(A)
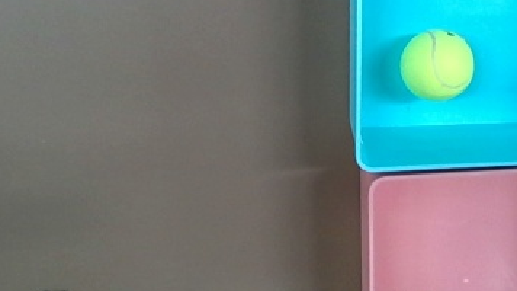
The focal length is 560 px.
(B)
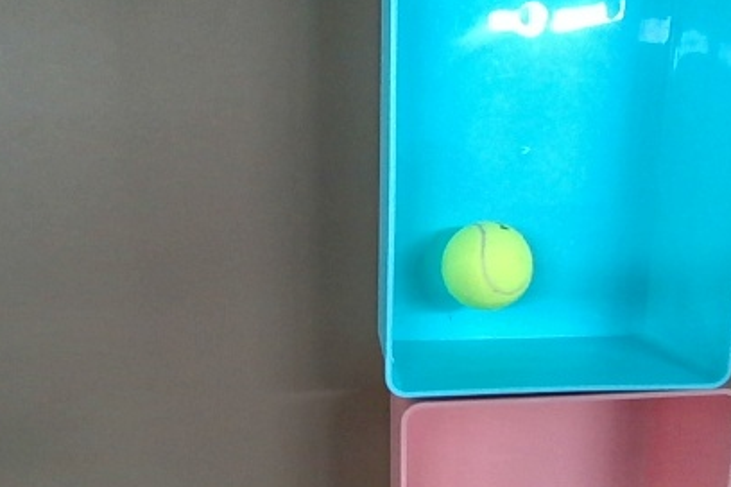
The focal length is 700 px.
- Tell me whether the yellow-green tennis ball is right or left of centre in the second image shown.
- Right
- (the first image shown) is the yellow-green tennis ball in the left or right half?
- Right
